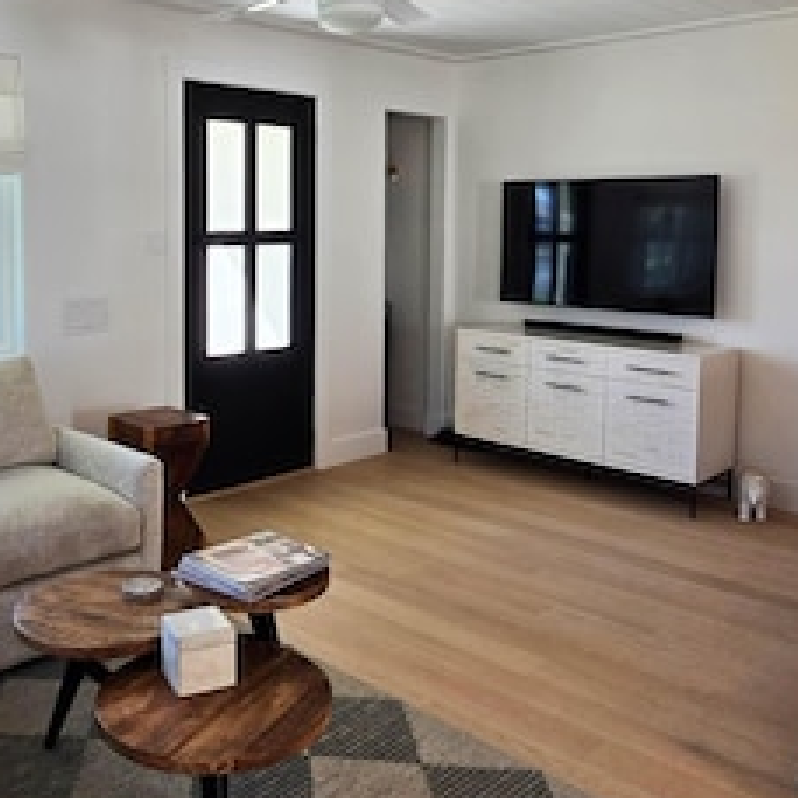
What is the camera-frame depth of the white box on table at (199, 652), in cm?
201.6
